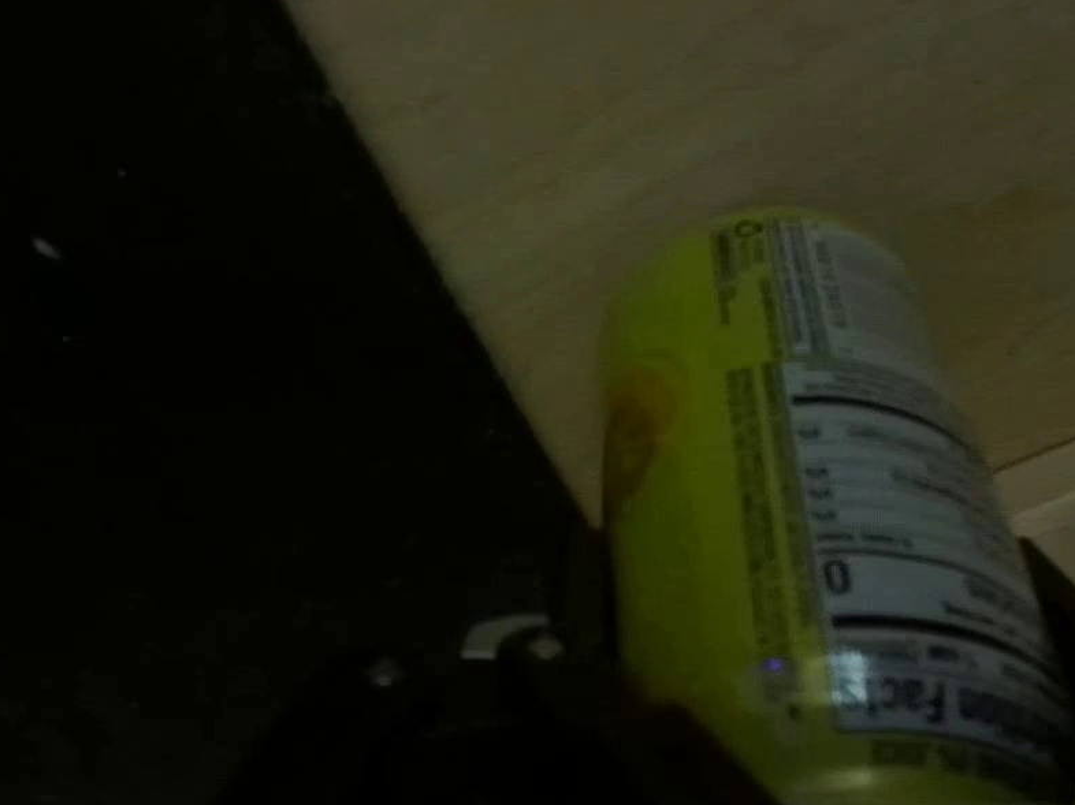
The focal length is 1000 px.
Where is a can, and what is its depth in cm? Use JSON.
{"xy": [830, 615], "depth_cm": 11.8}
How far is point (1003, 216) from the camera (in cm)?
21.3
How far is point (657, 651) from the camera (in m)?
0.13
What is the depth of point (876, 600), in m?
0.12
